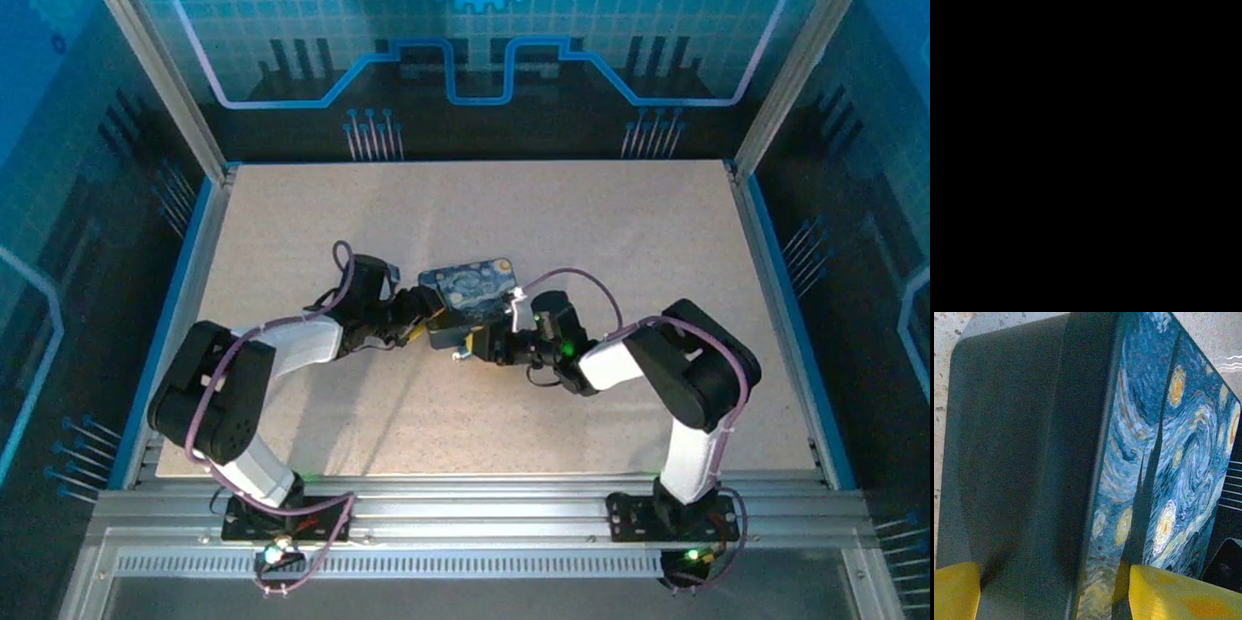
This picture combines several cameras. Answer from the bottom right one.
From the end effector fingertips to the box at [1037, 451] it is 1.8 in.
